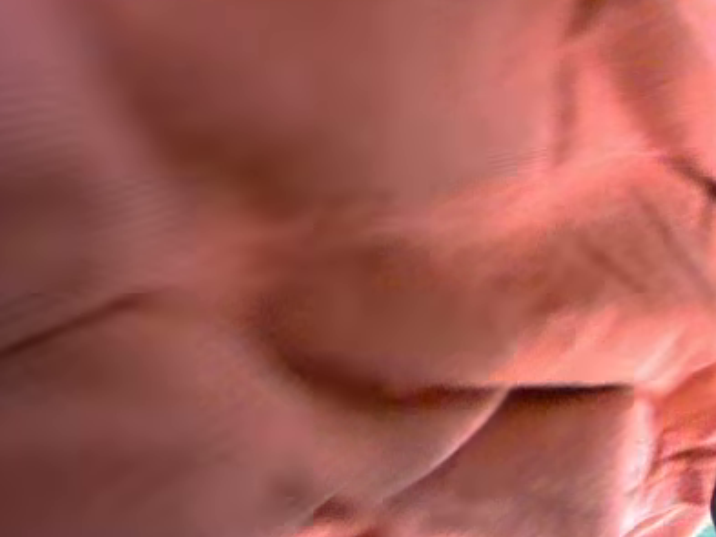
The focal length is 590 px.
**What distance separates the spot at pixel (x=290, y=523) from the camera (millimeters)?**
93

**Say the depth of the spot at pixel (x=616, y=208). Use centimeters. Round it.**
13

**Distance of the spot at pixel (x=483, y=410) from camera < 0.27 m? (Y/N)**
Y

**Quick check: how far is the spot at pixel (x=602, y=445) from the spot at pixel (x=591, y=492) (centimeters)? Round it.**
1

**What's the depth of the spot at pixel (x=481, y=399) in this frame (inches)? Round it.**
4

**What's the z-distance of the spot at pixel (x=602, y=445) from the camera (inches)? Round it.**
5

